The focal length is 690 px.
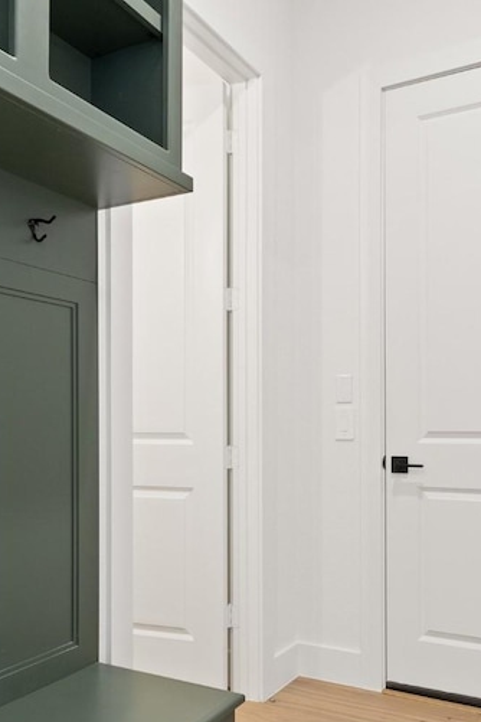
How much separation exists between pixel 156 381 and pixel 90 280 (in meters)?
1.03

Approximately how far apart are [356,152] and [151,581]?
1.86m

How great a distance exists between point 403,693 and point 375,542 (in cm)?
57

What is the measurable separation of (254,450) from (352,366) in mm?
517

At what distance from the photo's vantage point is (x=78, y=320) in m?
1.73

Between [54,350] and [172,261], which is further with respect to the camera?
[172,261]

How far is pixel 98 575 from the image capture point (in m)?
1.74

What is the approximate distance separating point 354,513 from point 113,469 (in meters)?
1.18

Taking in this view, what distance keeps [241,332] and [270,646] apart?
1168mm

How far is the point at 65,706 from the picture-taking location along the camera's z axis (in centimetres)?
142

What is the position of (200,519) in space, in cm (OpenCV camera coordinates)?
(-14, 60, 258)

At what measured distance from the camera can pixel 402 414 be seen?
2569mm

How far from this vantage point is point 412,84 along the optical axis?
2.64 m

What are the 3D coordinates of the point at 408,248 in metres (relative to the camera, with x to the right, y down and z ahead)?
(0.64, -0.42, 2.60)

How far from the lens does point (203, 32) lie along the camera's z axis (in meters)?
2.33

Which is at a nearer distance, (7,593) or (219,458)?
(7,593)

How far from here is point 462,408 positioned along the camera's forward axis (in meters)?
2.44

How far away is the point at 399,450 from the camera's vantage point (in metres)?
2.57

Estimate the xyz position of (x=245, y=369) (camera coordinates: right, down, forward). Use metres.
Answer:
(0.02, 0.04, 2.55)

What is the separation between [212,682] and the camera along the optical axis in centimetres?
250

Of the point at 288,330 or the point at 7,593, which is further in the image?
the point at 288,330
